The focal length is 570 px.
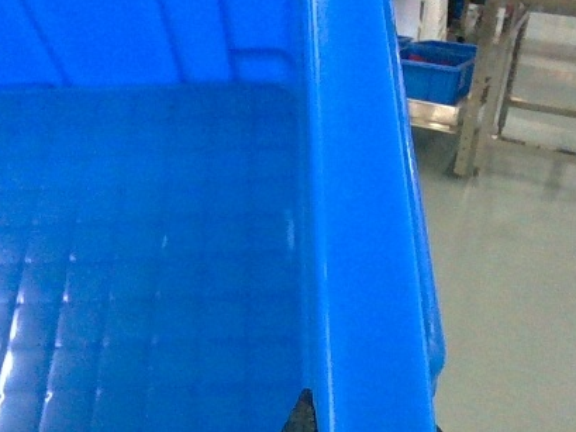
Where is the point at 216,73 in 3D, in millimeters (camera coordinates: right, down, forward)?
(-37, -74, 306)

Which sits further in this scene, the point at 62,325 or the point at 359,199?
the point at 62,325

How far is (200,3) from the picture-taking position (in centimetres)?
27.7

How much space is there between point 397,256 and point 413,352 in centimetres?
1.5

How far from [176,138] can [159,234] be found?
0.052 m

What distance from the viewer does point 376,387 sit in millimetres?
78

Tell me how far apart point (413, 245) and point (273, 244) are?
197mm

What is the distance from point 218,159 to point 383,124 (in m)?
0.191

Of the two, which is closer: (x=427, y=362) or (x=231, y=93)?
(x=427, y=362)

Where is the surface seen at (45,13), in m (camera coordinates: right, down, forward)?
(-0.118, -0.099, 0.290)

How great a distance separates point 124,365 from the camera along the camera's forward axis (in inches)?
9.37

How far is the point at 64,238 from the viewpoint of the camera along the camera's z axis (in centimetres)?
27.2

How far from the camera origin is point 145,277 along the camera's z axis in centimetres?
26.0

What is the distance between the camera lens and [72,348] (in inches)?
9.62

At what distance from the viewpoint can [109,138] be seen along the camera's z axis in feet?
0.965

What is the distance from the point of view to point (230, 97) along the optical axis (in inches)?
11.93

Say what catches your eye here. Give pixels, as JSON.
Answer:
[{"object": "racks", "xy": [549, 18]}]

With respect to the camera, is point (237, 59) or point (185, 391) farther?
point (237, 59)
